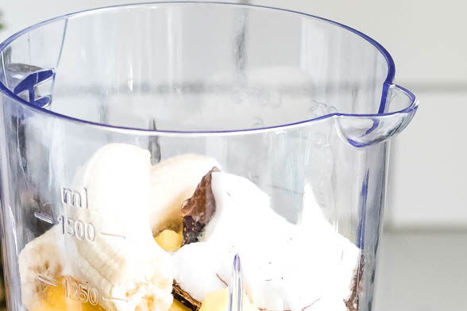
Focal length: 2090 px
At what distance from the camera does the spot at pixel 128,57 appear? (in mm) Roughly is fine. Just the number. 706
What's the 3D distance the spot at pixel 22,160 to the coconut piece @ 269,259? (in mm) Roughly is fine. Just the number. 85
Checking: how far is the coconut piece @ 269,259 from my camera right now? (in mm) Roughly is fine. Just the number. 610
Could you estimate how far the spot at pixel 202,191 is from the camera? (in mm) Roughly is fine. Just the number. 608
